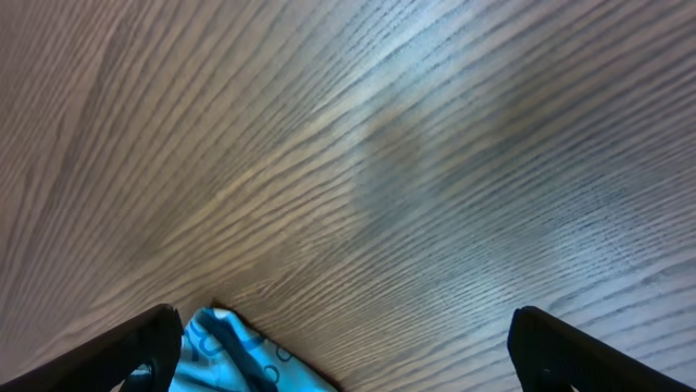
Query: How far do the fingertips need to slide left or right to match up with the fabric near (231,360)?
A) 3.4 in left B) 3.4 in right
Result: A) 3.4 in left
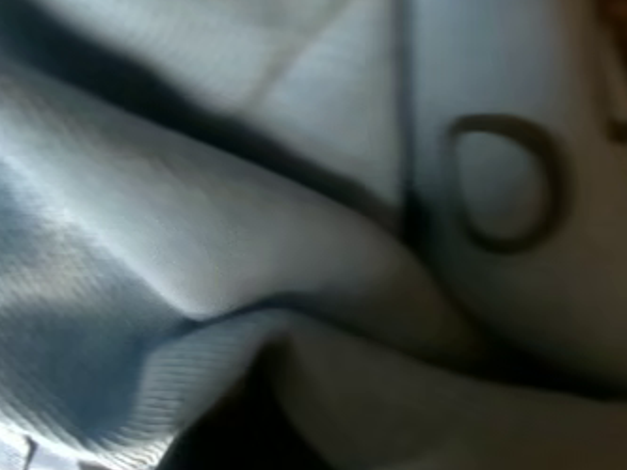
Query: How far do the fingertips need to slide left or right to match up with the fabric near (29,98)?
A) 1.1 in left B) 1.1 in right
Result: A) 1.1 in left
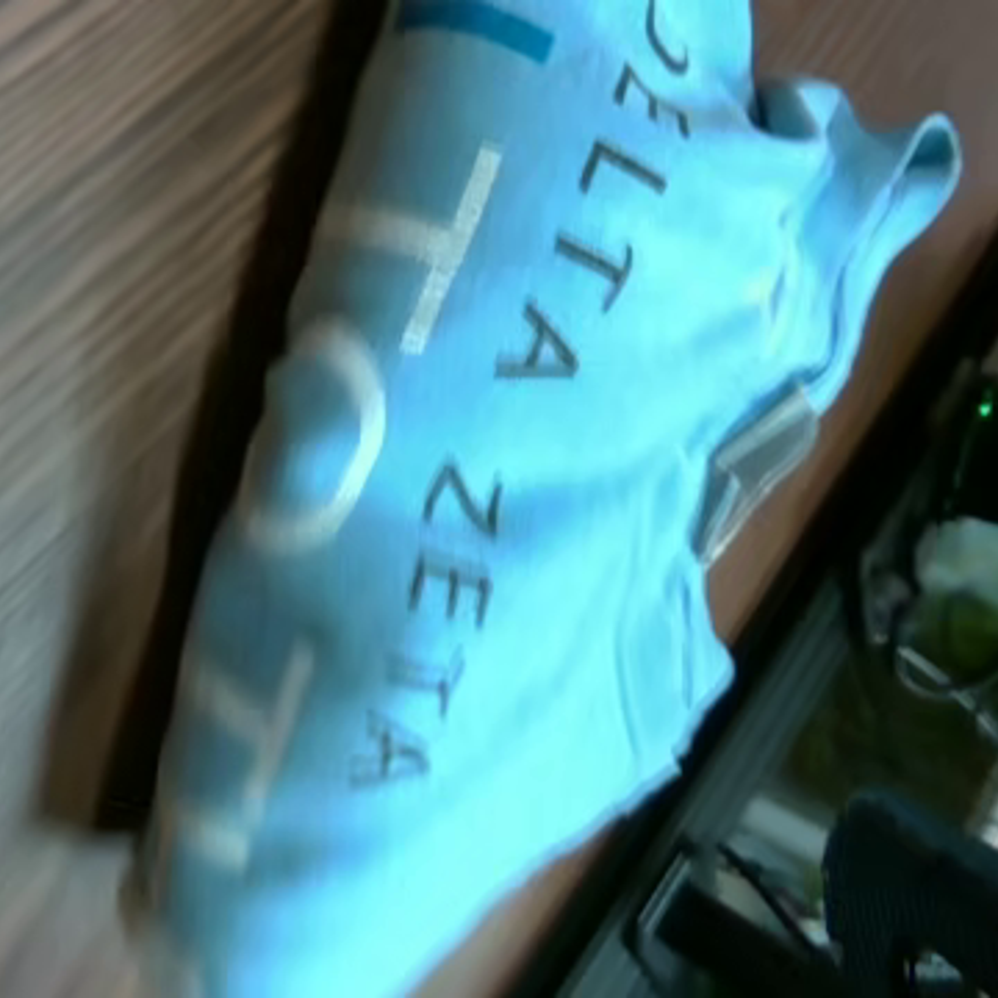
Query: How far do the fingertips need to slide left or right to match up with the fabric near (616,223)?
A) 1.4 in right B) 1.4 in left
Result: A) 1.4 in right
